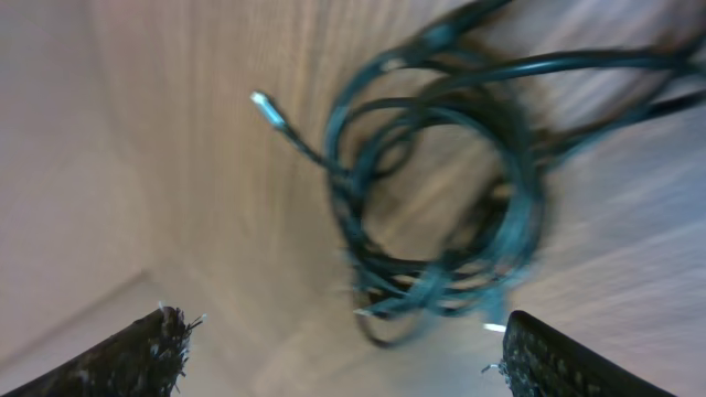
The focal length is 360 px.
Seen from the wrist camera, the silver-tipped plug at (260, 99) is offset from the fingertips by sixty-eight millimetres left.
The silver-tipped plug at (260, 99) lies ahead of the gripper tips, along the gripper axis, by two hundred millimetres.
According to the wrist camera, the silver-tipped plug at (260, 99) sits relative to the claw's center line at twenty-six millimetres up.
